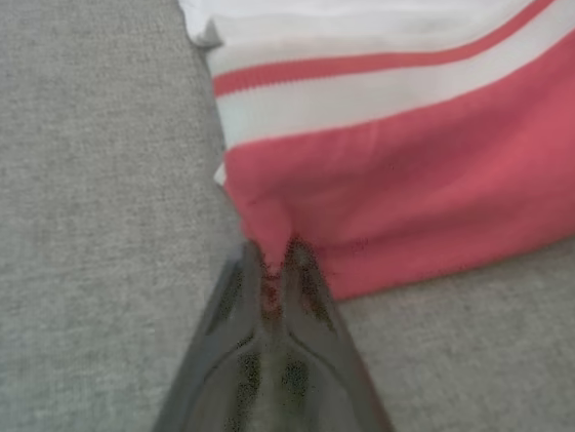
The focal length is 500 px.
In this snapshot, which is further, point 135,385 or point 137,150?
point 137,150

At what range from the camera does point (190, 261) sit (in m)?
0.101

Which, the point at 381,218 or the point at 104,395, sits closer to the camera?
the point at 104,395

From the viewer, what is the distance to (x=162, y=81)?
137 millimetres

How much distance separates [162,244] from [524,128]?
84mm

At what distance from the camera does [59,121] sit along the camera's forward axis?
0.123m

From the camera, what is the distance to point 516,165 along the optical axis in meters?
0.108

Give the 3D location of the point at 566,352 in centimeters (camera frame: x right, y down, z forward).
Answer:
(5.4, 2.7, 9.8)

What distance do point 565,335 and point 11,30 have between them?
0.550 feet

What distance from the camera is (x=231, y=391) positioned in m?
0.070

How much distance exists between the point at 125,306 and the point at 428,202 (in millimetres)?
64

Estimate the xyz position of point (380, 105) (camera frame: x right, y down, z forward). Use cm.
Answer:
(1.9, -2.3, 10.4)

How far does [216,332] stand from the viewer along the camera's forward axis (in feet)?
0.254

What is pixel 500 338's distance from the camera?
0.324ft

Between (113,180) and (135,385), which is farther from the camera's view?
(113,180)

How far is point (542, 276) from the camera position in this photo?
10.9 cm

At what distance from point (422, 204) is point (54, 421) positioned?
0.260 feet
